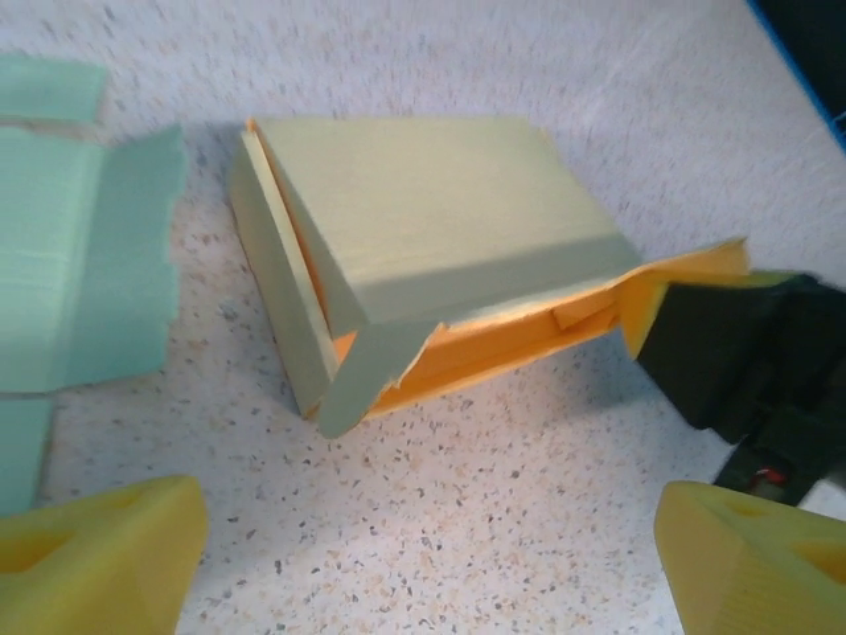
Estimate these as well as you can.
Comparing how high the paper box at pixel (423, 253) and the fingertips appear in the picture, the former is higher.
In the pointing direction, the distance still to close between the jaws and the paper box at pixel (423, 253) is 9.9 centimetres.
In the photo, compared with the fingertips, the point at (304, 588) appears lower.
